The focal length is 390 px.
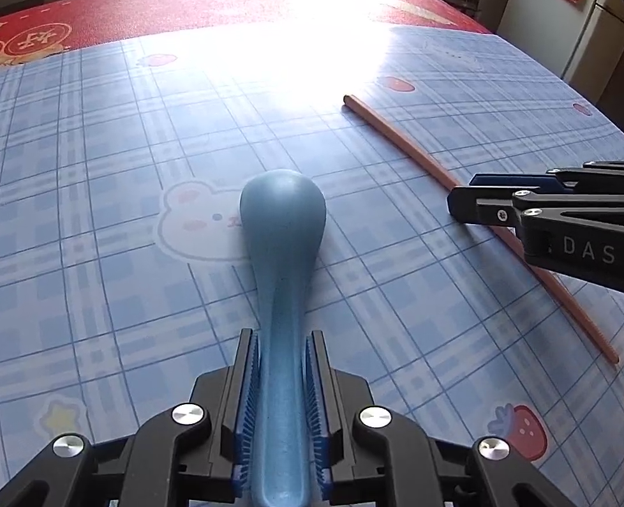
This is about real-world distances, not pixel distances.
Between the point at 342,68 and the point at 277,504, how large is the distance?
0.932ft

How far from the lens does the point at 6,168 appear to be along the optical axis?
0.160m

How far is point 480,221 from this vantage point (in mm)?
171

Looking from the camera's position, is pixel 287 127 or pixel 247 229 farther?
pixel 287 127

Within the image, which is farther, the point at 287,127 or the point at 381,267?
the point at 287,127

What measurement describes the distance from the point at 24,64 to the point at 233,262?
0.271 m

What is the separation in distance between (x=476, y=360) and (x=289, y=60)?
9.51 inches

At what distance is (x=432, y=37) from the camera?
380mm

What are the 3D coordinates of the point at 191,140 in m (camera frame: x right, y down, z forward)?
(-0.063, -0.059, 0.194)

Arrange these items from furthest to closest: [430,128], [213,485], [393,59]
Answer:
[393,59]
[430,128]
[213,485]

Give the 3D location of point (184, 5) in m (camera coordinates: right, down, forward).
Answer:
(-0.128, -0.258, 0.335)

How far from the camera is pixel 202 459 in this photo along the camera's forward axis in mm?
69

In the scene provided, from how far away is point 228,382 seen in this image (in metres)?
0.094

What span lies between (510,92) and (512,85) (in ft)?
0.071

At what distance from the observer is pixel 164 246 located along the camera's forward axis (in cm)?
15.0

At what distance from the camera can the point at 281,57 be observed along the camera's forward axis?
273 mm

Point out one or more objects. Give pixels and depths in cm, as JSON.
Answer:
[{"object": "fridge", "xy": [575, 0], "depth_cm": 105.7}, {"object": "chopstick", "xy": [409, 147], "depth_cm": 21.6}, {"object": "blue spoon", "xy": [282, 224], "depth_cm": 14.4}]

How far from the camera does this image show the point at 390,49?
326 mm
